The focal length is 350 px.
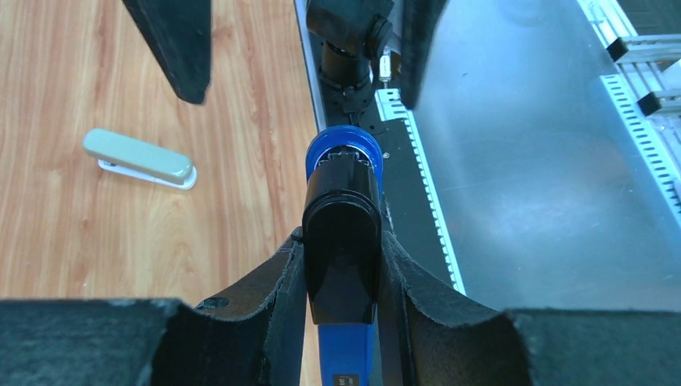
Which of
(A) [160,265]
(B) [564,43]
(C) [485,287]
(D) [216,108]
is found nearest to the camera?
(A) [160,265]

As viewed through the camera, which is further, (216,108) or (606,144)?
(606,144)

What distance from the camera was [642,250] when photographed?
446 millimetres

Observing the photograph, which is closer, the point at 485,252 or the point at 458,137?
the point at 485,252

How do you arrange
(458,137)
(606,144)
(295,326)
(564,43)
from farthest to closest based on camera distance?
1. (564,43)
2. (606,144)
3. (458,137)
4. (295,326)

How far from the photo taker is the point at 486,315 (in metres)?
0.067

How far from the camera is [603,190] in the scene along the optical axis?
0.473 meters

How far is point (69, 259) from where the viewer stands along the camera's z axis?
345mm

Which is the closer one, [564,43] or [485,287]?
[485,287]

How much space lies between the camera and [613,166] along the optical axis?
0.491 meters

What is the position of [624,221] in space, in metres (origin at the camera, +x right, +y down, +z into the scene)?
(0.371, 0.034, 0.459)

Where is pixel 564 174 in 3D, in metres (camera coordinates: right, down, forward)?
(0.298, -0.030, 0.473)

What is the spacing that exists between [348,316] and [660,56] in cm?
74.9

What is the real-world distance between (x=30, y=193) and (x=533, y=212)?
22.82 inches

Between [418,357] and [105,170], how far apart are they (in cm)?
42.8

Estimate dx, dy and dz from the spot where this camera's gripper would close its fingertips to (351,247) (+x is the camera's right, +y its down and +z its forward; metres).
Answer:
(0.003, 0.000, -0.033)

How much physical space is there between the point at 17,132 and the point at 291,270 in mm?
463

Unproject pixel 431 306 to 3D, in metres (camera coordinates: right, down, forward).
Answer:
(0.018, 0.023, 0.074)

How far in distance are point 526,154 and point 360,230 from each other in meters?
0.442

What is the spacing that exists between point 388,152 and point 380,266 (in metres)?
0.325

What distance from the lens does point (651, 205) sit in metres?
0.476

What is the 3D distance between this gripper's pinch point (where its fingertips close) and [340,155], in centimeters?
3.5

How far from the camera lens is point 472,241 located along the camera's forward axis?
415 mm

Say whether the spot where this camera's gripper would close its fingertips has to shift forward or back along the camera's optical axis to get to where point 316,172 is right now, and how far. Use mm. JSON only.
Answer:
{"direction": "back", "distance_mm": 21}

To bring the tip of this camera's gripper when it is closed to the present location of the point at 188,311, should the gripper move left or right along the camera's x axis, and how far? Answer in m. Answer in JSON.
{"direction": "left", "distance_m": 0.017}

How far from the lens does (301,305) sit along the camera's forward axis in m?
0.114

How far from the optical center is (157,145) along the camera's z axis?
404 millimetres
